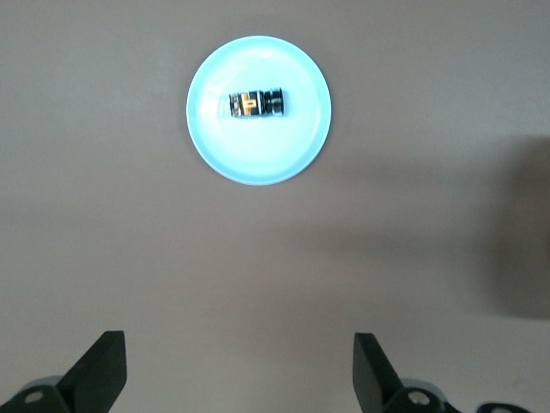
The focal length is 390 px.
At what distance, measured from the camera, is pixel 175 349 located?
57.9cm

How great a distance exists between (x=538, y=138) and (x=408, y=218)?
0.640 feet

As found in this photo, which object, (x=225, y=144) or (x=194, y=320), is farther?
(x=194, y=320)

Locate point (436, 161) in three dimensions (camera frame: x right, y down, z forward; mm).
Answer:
(215, -60, 521)

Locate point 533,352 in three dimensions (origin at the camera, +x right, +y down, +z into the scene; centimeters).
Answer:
(37.8, 21.4, 57.3)

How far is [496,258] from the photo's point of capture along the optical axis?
546 mm

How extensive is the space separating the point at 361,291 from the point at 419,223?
0.125 meters

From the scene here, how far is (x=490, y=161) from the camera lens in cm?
52.0

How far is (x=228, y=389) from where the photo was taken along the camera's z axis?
1.938ft

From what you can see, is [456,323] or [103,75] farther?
[456,323]

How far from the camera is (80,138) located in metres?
0.520

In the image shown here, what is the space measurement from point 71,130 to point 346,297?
1.471ft

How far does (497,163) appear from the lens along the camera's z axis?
1.708ft

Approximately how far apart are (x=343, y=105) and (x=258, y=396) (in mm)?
447

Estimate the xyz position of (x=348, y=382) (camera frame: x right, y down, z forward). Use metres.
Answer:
(0.111, 0.266, 0.586)

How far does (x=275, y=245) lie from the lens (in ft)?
1.790

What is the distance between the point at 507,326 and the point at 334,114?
0.395 meters

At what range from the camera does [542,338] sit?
56.8 cm

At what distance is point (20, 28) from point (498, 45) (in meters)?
0.615

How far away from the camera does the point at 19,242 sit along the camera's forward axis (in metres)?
0.549
